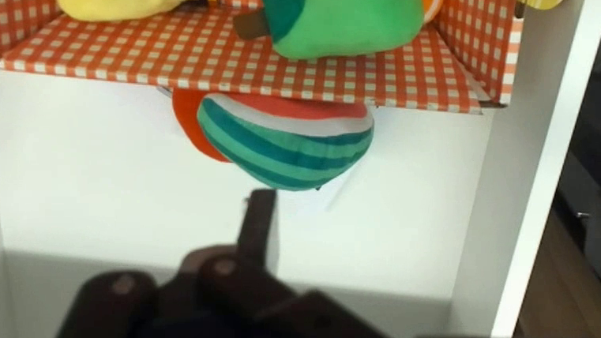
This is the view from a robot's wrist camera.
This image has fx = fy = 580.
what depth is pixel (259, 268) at 11.8 centimetres
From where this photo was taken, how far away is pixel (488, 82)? 29.8 centimetres
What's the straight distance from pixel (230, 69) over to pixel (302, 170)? 6.5 centimetres
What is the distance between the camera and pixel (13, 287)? 51.1 centimetres
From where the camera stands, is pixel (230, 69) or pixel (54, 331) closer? Pixel (230, 69)
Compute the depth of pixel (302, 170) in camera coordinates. 30.2 centimetres
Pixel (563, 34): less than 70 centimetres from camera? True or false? True
